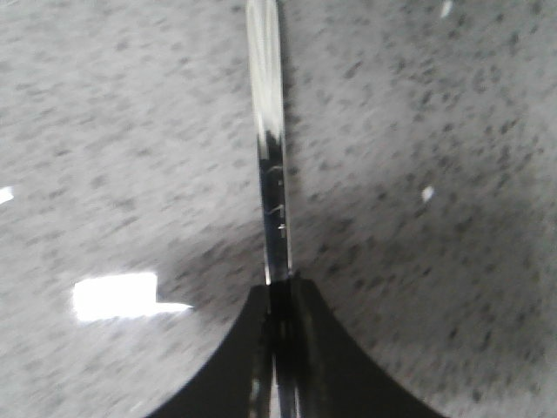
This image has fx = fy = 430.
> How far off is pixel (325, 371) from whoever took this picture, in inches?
2.9 in from the camera.
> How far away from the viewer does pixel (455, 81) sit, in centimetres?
12.1 cm from the camera.
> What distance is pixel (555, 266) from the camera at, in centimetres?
About 12.4 cm.
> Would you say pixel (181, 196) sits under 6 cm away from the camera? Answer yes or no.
no
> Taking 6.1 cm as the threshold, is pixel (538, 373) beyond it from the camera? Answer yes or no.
yes
